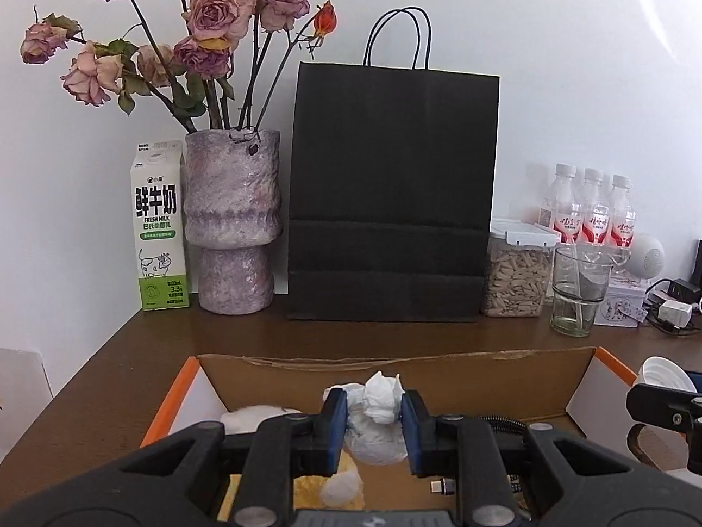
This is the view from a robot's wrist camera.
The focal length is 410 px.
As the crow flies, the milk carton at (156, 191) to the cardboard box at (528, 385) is forty-nine centimetres.
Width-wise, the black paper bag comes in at twenty-five centimetres.
